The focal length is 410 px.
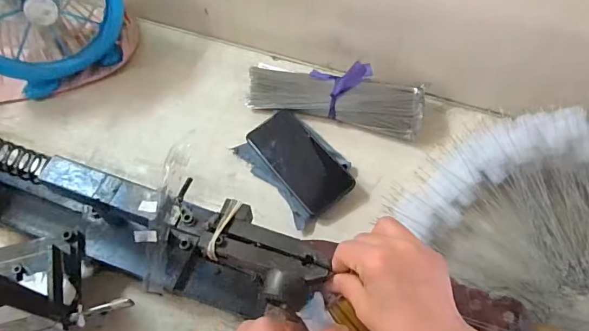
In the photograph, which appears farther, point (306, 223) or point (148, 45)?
point (148, 45)

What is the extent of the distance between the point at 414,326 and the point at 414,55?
0.426 m

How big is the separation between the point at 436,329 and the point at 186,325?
30.8 centimetres

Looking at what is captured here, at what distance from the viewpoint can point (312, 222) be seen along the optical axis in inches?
21.73

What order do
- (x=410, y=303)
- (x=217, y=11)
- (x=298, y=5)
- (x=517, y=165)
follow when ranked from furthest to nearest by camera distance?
(x=217, y=11), (x=298, y=5), (x=517, y=165), (x=410, y=303)

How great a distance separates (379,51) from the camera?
62.2 cm

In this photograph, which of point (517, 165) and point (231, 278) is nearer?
point (231, 278)

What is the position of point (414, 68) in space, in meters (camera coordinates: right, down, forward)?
(0.180, -0.146, 0.615)

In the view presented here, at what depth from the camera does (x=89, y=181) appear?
395 millimetres

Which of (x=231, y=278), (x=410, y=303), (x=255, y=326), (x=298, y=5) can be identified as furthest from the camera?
(x=298, y=5)

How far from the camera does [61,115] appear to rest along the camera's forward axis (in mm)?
635

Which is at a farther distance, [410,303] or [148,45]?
[148,45]

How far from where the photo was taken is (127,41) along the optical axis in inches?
26.91

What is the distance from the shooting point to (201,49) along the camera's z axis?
2.343ft

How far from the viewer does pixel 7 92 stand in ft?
2.145

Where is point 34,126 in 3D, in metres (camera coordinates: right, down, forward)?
(-0.388, -0.058, 0.615)

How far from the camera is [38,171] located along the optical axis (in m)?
0.406

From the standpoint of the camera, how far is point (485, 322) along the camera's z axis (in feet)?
1.390

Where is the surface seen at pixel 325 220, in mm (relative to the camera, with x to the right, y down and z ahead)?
(41, 74, 555)

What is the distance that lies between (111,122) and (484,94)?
570 millimetres

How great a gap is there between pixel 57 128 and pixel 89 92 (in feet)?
0.258

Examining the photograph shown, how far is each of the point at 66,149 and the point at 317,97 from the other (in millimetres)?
374

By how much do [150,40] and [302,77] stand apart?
0.288 meters
